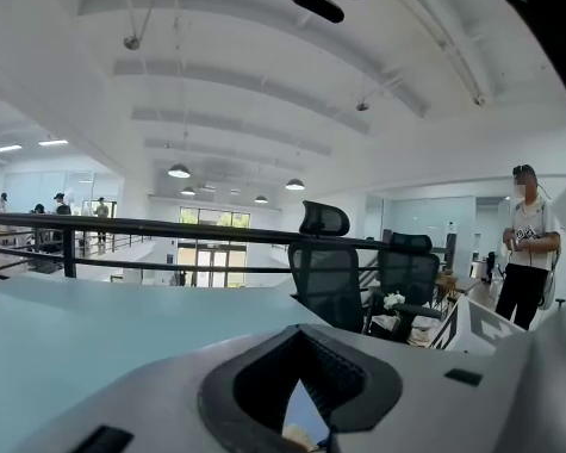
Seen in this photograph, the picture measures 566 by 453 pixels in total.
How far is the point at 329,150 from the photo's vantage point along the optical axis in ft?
17.284

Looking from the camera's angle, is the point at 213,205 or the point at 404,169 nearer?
the point at 404,169

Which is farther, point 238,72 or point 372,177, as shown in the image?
point 372,177

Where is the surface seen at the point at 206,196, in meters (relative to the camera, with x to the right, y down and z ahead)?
(-2.811, -1.166, 6.236)

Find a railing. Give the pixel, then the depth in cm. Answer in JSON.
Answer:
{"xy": [116, 227], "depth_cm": 65.9}

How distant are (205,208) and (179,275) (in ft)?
9.866

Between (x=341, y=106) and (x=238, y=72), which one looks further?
(x=341, y=106)

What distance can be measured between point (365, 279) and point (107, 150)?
5207 mm

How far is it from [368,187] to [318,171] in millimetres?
2123

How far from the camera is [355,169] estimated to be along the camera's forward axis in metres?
4.518

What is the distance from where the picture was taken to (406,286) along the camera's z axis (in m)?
1.239

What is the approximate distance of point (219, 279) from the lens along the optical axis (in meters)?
6.896

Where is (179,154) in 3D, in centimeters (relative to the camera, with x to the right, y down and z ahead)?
(-325.8, -238.4, 497.3)

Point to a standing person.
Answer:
(527, 254)

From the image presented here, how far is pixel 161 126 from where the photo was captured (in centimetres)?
369.3

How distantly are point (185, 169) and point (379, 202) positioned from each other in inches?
206.48

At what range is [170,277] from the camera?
19.990 feet

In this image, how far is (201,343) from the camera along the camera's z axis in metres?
0.335

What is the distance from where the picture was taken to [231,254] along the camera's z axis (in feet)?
22.452

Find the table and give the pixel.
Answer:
[58, 333]
